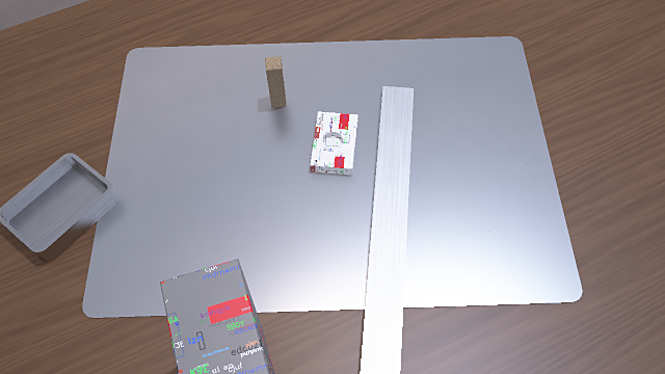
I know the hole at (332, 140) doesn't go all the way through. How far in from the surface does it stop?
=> 7 mm
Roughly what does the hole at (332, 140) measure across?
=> 19 mm
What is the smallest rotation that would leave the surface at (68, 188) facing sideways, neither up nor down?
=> 90 degrees
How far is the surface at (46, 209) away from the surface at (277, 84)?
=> 232 mm
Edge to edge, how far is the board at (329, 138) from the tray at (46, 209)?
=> 172 mm
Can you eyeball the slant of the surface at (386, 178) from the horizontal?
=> 0 degrees
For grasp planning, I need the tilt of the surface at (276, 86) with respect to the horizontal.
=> 90 degrees
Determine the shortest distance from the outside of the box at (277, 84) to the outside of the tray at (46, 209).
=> 163 mm
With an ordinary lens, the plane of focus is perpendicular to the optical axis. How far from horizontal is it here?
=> 30 degrees
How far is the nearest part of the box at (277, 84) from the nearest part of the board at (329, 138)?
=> 34 mm
